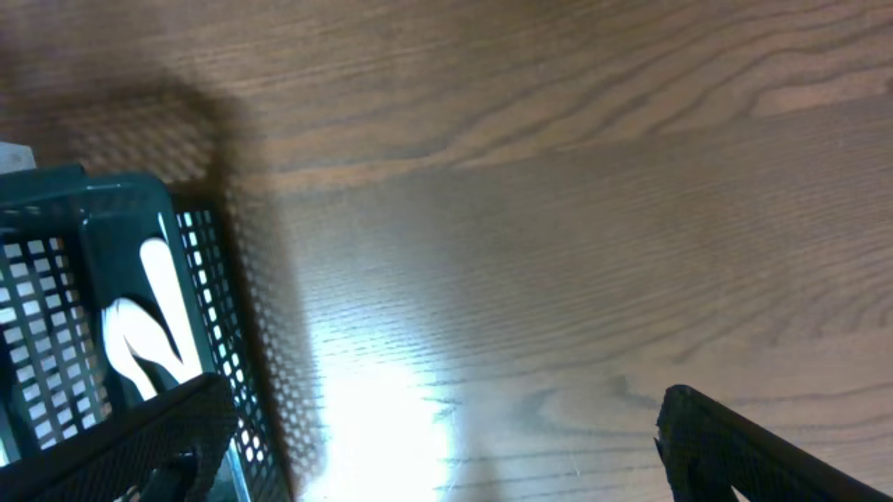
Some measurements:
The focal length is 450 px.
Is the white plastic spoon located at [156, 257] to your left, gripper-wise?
Yes.

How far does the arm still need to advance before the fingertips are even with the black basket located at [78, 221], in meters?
0.222 meters.

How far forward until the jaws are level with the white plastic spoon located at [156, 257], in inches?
8.5 inches.

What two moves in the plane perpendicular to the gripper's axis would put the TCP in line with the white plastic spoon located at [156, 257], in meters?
Left 0.206 meters; down 0.068 meters.

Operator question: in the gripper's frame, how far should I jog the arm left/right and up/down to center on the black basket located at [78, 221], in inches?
Left 10.2 inches; down 1.7 inches.

